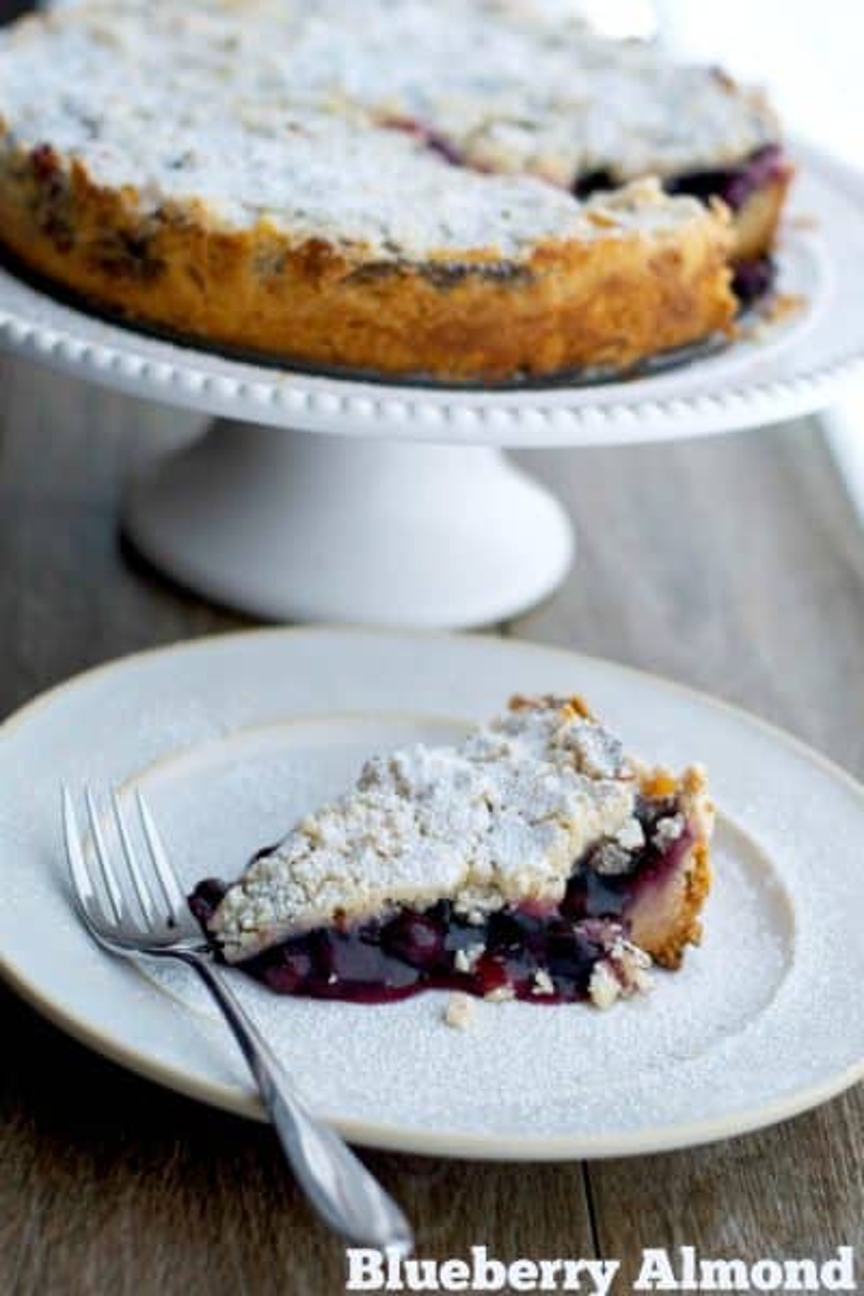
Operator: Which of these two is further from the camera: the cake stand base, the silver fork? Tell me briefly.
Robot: I'd go with the cake stand base.
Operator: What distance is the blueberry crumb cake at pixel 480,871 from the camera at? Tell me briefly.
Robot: Approximately 71.7 cm.
